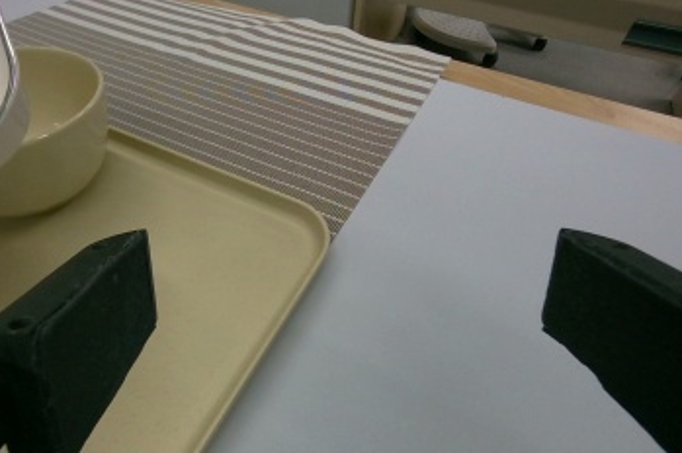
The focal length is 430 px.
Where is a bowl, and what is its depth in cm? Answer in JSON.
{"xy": [49, 170], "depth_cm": 22.7}
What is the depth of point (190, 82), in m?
0.383
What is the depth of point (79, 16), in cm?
47.8
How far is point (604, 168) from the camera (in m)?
0.322
